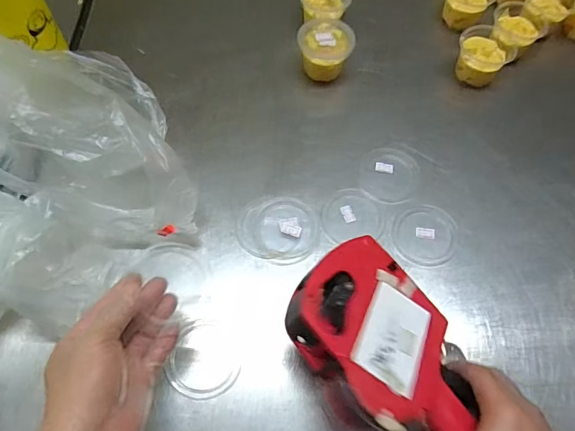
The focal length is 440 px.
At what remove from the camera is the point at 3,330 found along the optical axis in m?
0.443

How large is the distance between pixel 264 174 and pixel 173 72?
216 mm

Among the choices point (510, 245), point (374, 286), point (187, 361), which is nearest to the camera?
point (374, 286)

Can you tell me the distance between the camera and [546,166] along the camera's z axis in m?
0.573

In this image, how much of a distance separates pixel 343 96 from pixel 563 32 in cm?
38.5

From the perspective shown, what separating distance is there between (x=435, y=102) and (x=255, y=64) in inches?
10.26

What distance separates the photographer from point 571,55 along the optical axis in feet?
2.229

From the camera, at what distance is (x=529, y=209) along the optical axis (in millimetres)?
534

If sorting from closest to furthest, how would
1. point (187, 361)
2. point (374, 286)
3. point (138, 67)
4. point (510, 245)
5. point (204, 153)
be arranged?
point (374, 286), point (187, 361), point (510, 245), point (204, 153), point (138, 67)

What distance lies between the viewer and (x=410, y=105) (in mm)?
615

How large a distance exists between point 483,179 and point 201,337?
38.0 cm

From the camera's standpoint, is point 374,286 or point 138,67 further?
point 138,67

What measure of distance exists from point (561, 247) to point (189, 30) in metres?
0.579

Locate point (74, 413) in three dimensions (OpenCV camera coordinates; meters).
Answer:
(-0.140, 0.130, 0.293)

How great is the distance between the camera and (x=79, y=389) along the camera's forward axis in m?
0.300

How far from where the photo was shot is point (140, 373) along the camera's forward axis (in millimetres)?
373

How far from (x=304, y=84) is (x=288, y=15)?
6.39 inches

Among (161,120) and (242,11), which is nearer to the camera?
(161,120)

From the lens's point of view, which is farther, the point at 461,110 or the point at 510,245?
the point at 461,110

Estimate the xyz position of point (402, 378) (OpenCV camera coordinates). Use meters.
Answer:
(0.090, 0.127, 0.347)

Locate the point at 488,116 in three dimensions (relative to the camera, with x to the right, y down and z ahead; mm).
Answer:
(275, -136, 610)

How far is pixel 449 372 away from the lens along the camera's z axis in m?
0.388

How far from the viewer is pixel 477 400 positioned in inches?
14.11
